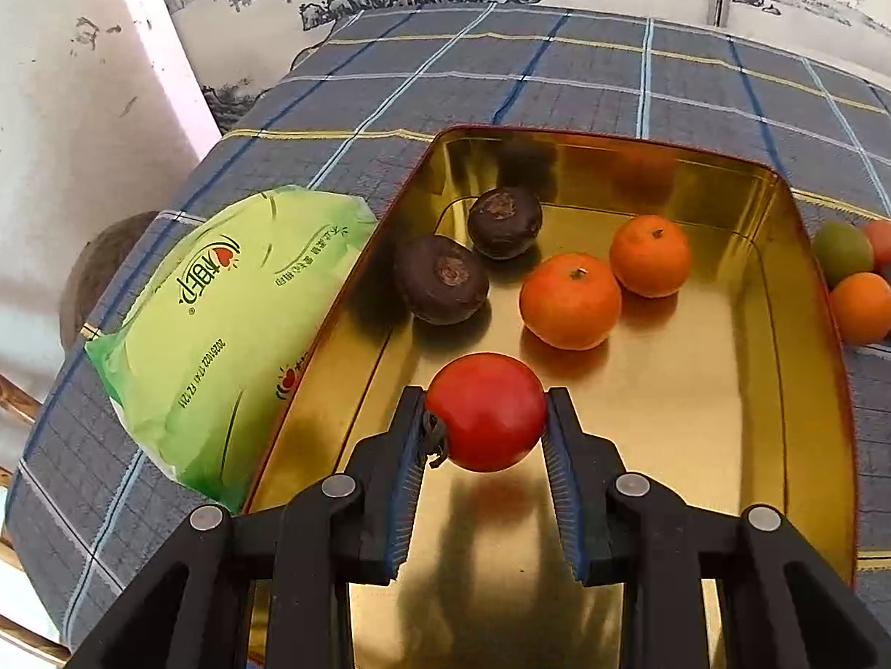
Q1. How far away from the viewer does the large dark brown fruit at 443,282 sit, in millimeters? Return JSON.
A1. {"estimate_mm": 183}

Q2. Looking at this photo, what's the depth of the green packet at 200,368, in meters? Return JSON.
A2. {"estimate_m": 0.131}

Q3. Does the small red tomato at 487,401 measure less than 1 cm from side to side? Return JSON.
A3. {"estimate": false}

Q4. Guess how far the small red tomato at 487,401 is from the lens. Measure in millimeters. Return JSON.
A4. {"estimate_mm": 105}

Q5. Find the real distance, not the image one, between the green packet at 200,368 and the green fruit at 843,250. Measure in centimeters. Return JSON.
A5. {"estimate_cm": 28.8}

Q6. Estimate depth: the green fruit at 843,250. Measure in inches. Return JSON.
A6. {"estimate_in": 6.9}

